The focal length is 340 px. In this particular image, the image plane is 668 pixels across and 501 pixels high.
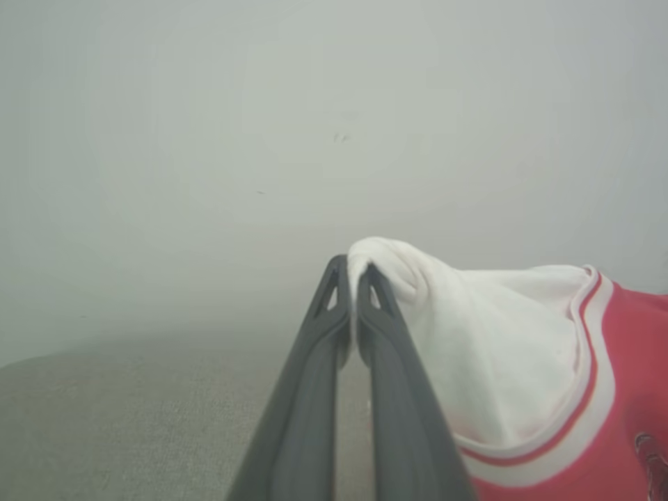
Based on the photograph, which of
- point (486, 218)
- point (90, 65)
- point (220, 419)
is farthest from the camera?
point (486, 218)

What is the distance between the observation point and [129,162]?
1.617 feet

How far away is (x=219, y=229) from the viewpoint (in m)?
0.539

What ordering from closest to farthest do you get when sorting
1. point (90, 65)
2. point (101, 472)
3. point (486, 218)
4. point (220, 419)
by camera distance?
point (101, 472) → point (220, 419) → point (90, 65) → point (486, 218)

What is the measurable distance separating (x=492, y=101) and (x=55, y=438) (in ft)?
2.032

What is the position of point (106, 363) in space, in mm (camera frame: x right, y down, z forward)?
(-255, 127, 406)

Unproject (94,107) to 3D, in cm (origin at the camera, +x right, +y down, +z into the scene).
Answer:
(-31.4, -18.8, 46.1)

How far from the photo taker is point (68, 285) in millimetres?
580

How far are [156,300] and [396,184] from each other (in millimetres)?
436

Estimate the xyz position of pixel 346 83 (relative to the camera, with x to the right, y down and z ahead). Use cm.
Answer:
(1.7, -22.4, 44.9)

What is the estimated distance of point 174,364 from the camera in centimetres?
41.0

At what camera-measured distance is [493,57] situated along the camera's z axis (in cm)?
43.7

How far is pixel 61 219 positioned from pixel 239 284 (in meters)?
0.272

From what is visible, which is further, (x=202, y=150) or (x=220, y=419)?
(x=202, y=150)

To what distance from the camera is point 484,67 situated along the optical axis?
442mm

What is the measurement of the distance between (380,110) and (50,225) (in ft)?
1.690

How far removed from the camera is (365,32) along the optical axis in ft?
1.390

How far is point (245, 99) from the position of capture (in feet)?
1.501

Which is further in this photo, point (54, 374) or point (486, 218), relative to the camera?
point (486, 218)

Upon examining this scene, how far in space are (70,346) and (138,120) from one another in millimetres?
296

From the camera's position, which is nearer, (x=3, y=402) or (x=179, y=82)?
(x=3, y=402)

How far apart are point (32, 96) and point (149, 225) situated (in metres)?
0.214

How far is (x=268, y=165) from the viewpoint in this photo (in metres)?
0.496
